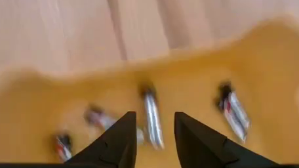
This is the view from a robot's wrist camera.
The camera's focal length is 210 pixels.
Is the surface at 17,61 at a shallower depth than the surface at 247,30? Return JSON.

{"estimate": true}

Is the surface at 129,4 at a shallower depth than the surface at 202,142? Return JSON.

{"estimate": false}

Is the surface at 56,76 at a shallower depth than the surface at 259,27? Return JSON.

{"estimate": true}

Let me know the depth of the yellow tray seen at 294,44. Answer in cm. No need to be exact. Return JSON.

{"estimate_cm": 21}

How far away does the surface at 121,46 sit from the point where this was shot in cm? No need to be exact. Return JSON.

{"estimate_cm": 20}

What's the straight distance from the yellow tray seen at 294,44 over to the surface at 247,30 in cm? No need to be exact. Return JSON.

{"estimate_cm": 4}

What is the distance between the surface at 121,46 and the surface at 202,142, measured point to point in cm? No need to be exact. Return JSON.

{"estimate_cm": 14}

